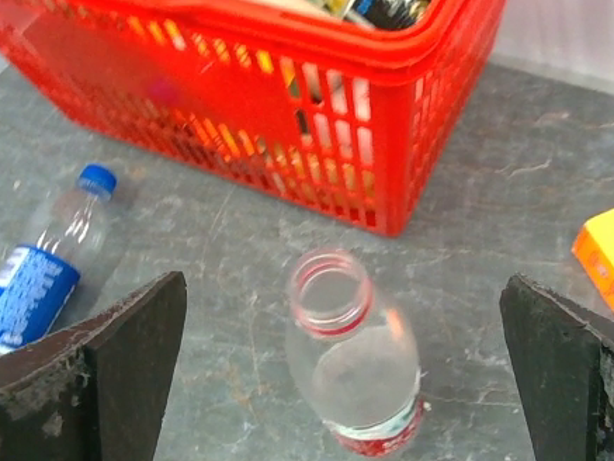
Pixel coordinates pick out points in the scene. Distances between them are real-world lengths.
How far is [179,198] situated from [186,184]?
1.7 centimetres

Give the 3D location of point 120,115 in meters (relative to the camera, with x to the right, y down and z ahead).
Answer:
(-0.166, -0.102, 0.502)

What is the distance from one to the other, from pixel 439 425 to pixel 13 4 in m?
0.42

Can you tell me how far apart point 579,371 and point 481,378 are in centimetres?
31.7

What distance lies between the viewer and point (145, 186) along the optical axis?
0.54 m

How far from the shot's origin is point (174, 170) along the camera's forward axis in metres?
0.55

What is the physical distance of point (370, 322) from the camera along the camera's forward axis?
21.1 centimetres

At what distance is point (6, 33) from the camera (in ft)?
1.51

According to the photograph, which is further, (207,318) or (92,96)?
(92,96)

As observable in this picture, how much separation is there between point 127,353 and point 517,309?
0.09m

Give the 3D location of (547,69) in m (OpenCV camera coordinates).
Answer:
(0.248, -0.166, 0.547)

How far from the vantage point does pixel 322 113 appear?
1.091 feet

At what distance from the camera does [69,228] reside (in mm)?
482

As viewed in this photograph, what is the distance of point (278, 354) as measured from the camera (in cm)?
43.0

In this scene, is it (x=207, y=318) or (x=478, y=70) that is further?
(x=478, y=70)

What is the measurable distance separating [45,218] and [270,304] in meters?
0.21

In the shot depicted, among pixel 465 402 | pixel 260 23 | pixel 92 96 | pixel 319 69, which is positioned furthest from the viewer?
pixel 92 96

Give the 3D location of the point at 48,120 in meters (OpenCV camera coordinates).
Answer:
(-0.279, -0.120, 0.615)

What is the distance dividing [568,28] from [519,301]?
49.1 centimetres

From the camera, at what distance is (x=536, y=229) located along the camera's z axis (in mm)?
447

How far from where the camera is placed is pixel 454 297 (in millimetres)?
429

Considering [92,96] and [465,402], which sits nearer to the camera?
[465,402]

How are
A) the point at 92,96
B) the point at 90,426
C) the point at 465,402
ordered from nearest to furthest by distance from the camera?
the point at 90,426 → the point at 465,402 → the point at 92,96
